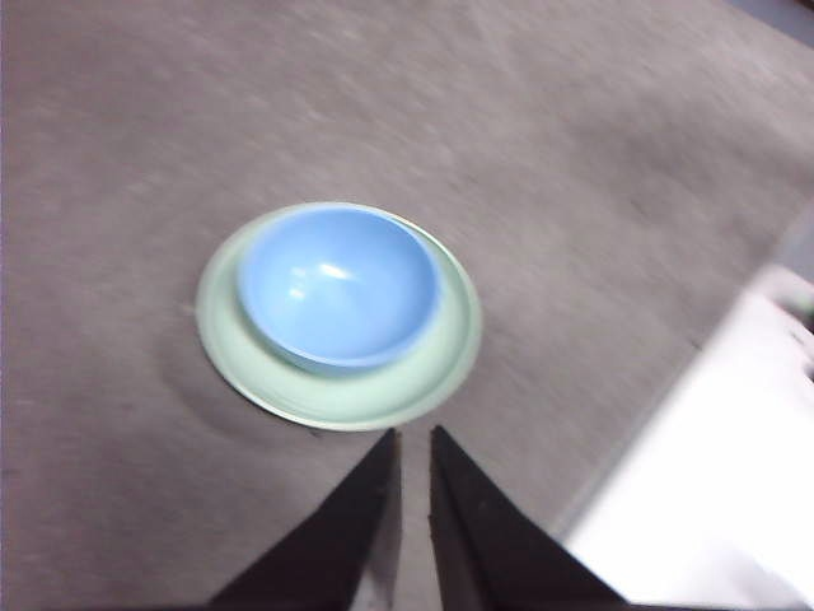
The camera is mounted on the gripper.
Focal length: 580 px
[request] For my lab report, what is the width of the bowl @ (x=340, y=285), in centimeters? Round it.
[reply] 14
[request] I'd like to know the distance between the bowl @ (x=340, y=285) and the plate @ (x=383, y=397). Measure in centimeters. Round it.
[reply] 10
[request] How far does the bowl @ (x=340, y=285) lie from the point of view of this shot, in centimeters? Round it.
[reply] 46
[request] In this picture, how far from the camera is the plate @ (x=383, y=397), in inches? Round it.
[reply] 16
